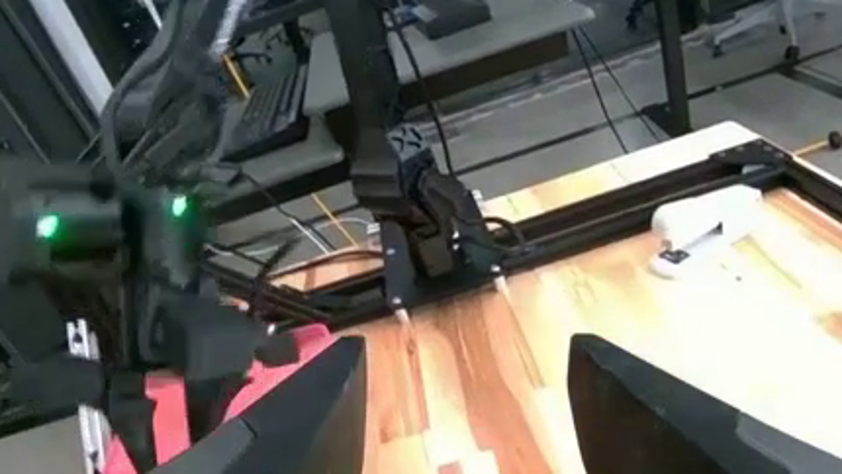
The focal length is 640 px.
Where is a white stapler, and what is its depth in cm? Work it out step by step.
Location: (701, 224)
Edges: (697, 197), (712, 256)
Span in the image = √((712 − 697)² + (256 − 197)²) = 61 px
Physical span ≈ 5.7 cm
Depth = focal length × physical span ÷ span in the image = 640 × 5.7 ÷ 61 = 59.8 cm
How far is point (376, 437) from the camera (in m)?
0.53
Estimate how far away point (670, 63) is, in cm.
264.7
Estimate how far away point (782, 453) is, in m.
0.07
